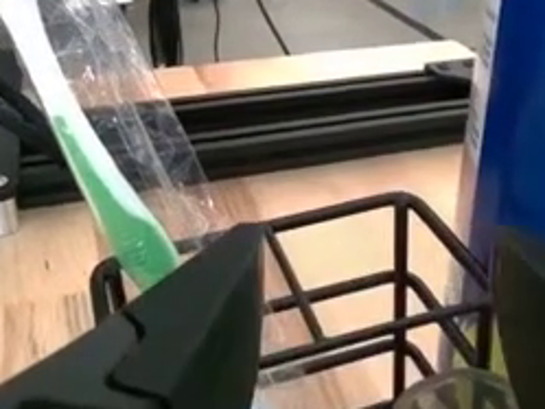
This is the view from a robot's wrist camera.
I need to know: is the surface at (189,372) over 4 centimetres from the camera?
Yes.
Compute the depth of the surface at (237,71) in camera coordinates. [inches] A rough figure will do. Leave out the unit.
20
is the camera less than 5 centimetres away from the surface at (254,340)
No.
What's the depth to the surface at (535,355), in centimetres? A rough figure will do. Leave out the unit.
9
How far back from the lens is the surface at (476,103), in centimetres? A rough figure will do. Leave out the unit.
16
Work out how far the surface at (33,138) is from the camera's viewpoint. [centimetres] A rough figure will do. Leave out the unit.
37
